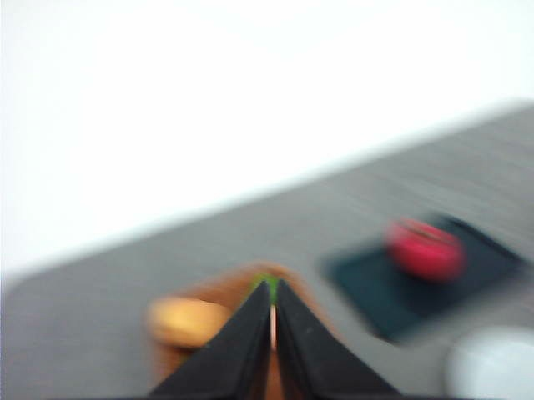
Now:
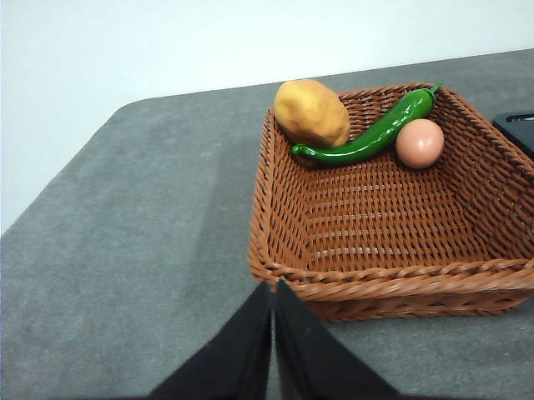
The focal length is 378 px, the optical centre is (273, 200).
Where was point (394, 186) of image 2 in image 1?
hidden
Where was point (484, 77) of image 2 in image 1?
[303, 209]
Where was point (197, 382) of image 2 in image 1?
on the gripper
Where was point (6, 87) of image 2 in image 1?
out of view
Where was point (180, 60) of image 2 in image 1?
[31, 235]
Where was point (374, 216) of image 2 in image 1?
out of view
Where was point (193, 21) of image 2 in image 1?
[39, 200]
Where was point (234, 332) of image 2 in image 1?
on the gripper
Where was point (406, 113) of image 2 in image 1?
hidden
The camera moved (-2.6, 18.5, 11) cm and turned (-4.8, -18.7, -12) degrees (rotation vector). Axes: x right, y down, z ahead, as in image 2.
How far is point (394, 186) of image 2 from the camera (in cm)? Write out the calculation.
Same point in image 1: hidden, so can't triangulate
Depth: about 35.2 cm
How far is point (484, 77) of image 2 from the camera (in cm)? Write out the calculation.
Same point in image 1: (303, 209)
Lens distortion: small
Corrected for the turn = (303, 209) rotated by (4.8, 18.7, 12) degrees = (435, 197)
Disparity in y = 197 - 77 = 120 px
Pixels from centre = 197 - 200 = -3 px
Depth = (focal length * move down - pixels from centre * move ahead) / disparity = (378 * 18.5 - (-3) * 11) / 120 = (6993 - (-33)) / 120 = 7026 / 120 = 58.5 cm
